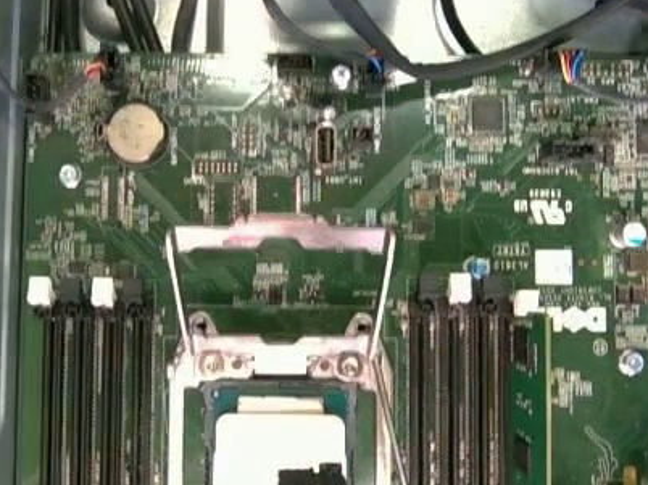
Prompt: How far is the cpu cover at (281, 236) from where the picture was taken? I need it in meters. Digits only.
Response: 0.220

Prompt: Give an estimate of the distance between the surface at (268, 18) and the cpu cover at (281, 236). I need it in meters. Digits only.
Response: 0.085

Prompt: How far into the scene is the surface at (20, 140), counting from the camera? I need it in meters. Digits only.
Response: 0.214

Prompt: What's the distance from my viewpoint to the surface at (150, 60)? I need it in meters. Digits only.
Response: 0.222

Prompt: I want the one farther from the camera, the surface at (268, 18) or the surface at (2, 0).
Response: surface at (268, 18)

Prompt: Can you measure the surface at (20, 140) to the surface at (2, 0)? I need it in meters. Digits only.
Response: 0.046

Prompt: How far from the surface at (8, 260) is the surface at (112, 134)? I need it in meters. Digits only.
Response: 0.055

